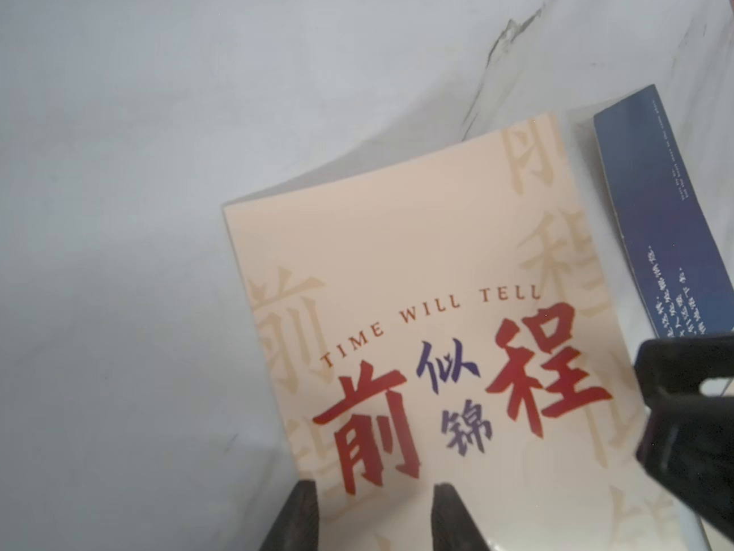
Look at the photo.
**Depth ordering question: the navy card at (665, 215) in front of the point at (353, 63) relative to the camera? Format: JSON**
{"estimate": false}

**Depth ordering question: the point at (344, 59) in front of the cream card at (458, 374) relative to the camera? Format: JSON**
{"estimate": false}

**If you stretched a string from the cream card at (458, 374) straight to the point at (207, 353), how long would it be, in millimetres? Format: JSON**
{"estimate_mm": 64}

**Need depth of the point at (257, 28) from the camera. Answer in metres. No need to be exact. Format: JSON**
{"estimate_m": 0.11}

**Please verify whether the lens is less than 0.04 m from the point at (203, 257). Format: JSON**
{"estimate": false}

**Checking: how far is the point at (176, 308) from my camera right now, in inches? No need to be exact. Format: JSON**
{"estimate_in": 4}

